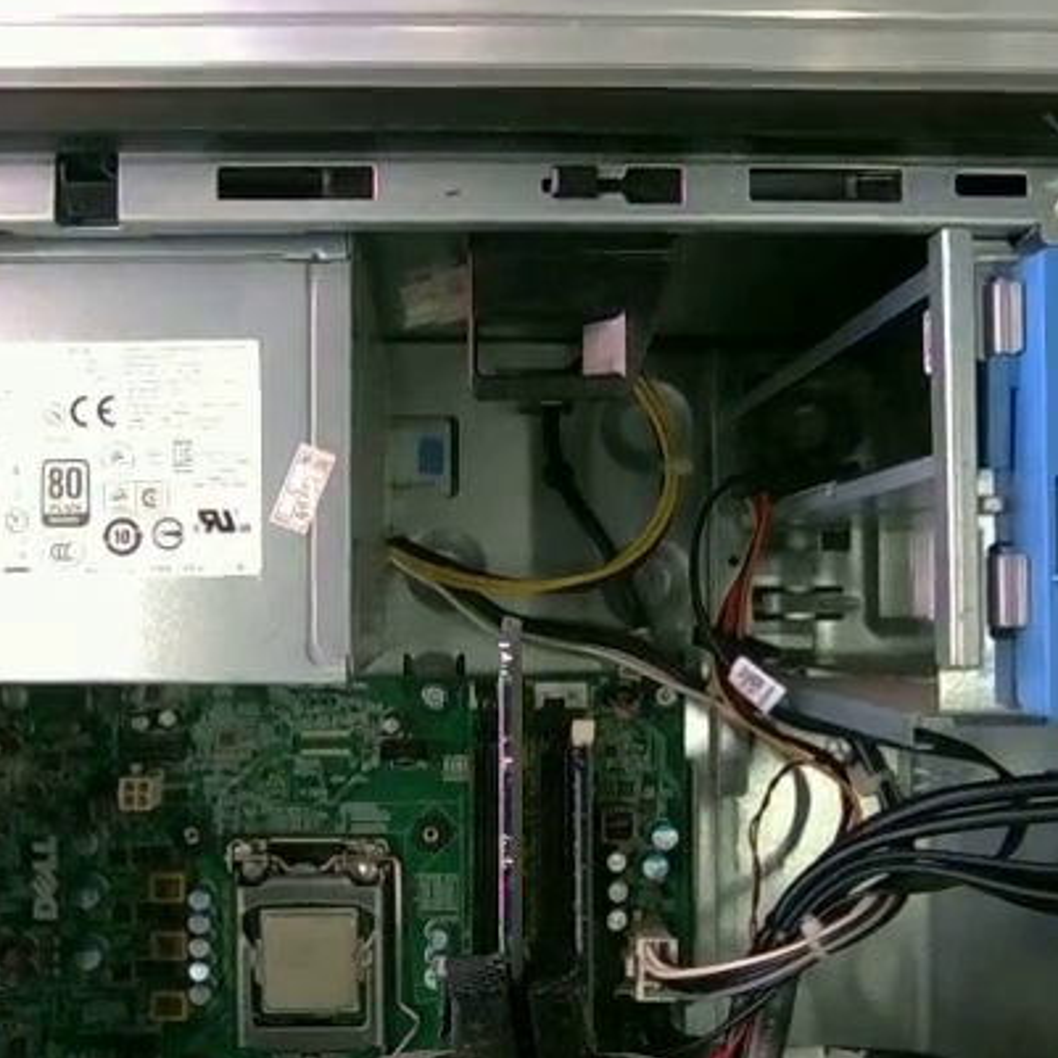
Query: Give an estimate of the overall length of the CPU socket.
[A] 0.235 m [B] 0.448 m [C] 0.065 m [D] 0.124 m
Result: [C]
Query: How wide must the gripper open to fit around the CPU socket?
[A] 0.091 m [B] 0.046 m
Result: [B]
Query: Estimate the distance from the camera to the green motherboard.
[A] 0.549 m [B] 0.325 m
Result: [B]
